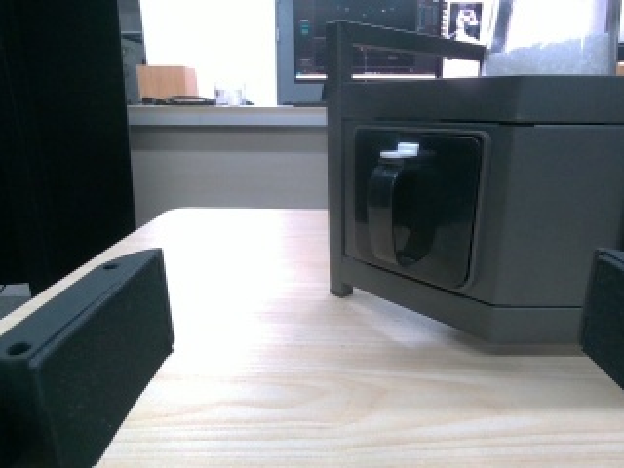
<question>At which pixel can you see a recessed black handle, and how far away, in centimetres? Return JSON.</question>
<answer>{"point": [402, 207], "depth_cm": 14.9}</answer>
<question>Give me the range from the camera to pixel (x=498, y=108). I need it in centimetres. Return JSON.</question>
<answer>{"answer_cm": 13.1}</answer>
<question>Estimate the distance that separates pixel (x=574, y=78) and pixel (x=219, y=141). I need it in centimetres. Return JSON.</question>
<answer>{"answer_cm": 157.6}</answer>
